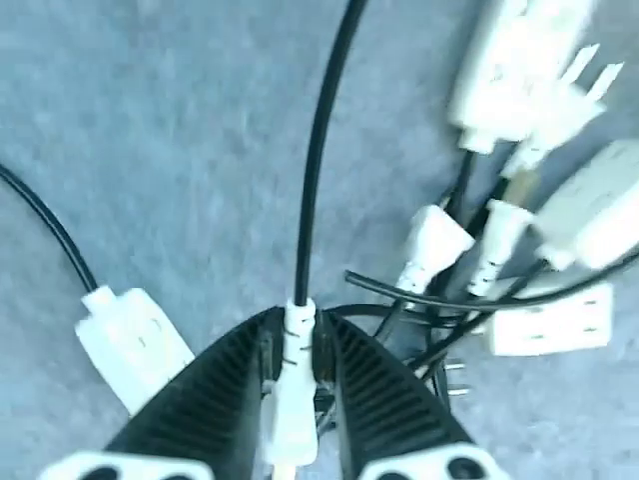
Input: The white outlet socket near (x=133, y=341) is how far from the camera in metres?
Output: I'd estimate 0.175m.
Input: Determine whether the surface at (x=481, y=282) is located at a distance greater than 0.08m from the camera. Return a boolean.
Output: true
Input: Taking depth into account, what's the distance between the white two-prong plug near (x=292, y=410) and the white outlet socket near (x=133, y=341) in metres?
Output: Straight line: 0.085m.
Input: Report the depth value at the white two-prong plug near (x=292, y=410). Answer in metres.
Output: 0.123m from the camera.
